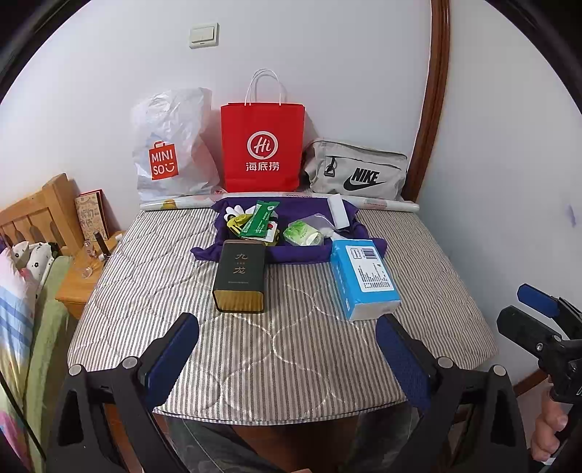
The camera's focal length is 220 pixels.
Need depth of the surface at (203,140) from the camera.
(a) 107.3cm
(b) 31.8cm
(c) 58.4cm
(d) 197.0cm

c

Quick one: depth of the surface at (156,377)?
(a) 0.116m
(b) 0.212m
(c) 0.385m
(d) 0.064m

d

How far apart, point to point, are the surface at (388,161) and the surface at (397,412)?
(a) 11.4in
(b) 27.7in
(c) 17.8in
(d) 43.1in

b

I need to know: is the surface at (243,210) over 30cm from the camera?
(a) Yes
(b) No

a

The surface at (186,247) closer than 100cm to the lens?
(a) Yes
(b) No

a

